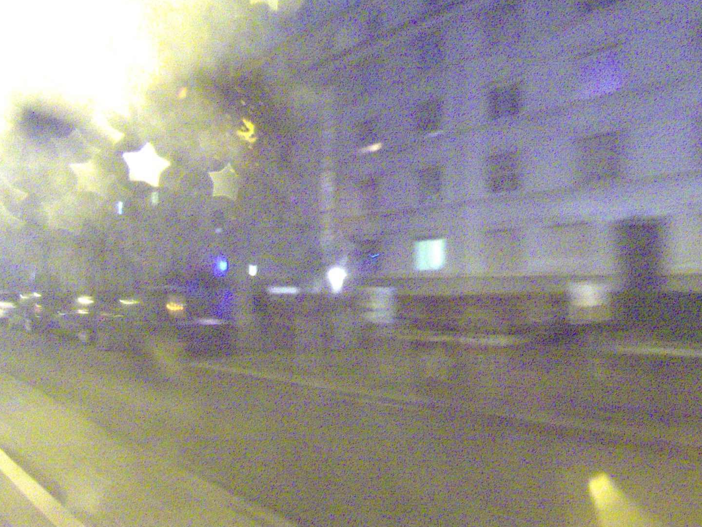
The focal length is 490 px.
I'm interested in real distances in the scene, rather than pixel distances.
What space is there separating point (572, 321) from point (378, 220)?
1121cm

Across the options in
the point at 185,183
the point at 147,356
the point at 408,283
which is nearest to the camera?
the point at 147,356

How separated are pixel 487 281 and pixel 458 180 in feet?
14.6

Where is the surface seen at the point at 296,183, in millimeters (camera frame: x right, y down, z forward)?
(-3117, -4506, 28436)

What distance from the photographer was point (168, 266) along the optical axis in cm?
3971

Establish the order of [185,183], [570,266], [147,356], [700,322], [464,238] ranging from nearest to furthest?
[700,322] < [147,356] < [570,266] < [464,238] < [185,183]

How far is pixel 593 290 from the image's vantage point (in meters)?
15.5

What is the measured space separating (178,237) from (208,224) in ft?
15.7

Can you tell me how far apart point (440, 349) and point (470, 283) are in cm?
820

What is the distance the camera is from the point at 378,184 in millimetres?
23989

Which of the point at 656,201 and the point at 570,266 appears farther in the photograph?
the point at 570,266

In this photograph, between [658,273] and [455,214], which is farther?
[455,214]

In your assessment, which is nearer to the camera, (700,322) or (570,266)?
(700,322)

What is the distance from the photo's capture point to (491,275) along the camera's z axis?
19.7 m

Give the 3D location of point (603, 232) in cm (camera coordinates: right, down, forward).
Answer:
(881, -106, 1661)

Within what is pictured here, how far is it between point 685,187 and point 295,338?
517 inches

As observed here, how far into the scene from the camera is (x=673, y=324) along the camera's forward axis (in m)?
9.18

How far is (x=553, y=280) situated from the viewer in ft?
58.0

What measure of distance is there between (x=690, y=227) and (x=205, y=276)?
2919 cm

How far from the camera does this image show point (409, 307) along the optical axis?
13.4m

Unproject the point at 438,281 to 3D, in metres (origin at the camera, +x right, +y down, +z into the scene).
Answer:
(3.87, 0.79, 21.16)

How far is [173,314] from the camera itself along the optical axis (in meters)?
10.3

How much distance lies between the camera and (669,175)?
1531 cm
